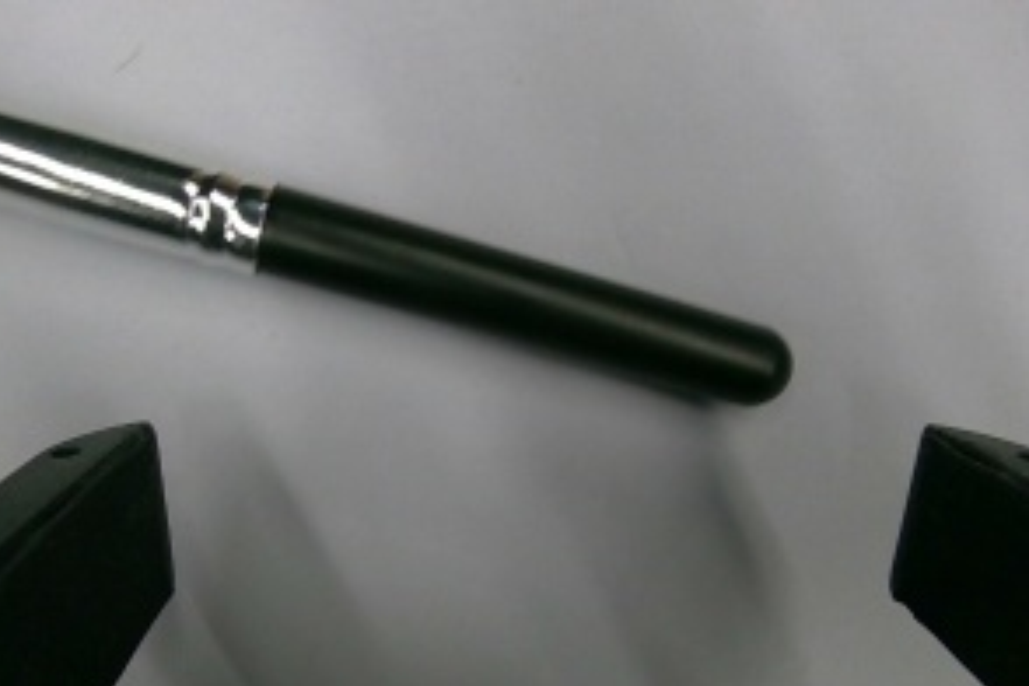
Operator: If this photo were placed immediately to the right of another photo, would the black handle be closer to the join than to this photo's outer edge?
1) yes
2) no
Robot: 2
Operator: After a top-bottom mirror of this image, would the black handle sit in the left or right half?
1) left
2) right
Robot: 2
